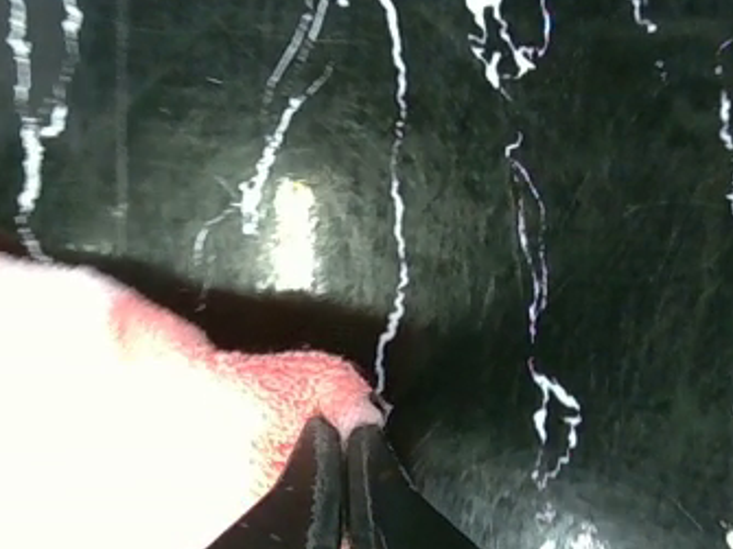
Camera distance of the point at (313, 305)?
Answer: 164 millimeters
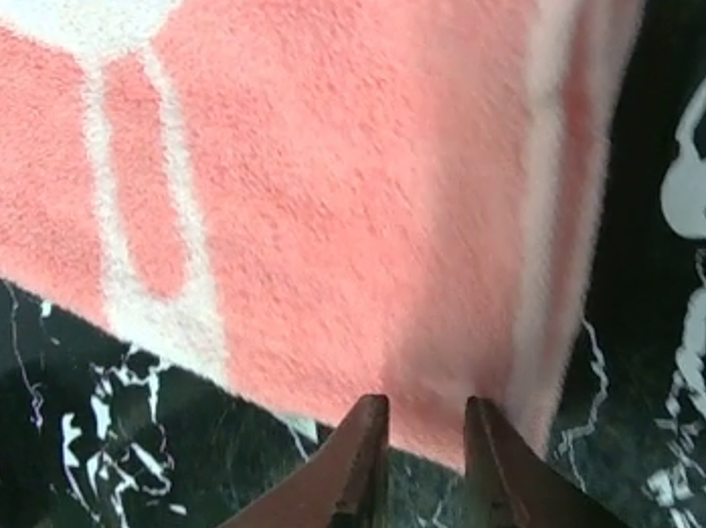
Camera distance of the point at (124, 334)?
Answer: 186 millimeters
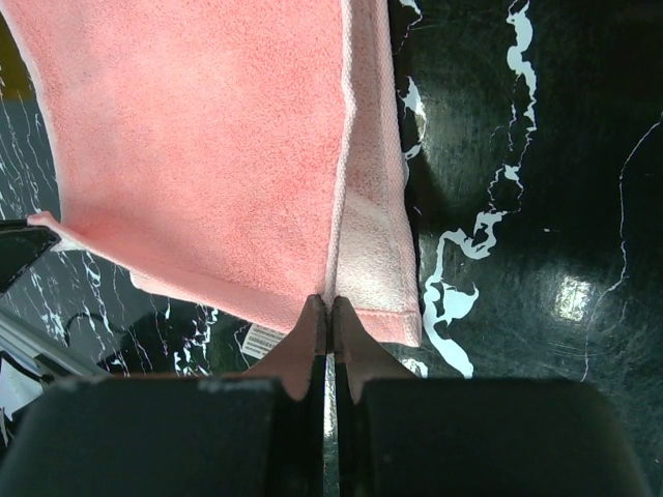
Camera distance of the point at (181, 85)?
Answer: 199 millimeters
